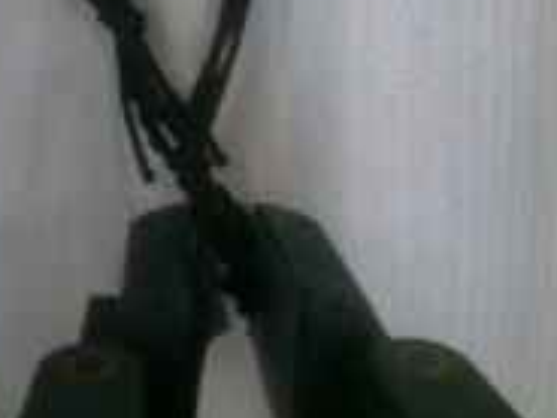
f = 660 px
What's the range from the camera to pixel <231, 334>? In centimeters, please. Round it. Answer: Pixel <231, 334> has a depth from the camera of 11 cm.
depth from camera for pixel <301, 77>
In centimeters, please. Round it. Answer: Pixel <301, 77> is at a depth of 11 cm.
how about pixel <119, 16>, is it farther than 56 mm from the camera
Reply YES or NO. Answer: YES
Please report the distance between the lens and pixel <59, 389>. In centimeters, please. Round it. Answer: The distance from the camera to pixel <59, 389> is 6 cm.
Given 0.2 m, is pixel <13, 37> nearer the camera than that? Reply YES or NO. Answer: YES
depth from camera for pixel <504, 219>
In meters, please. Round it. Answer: From the viewpoint of this photo, pixel <504, 219> is 0.12 m away.
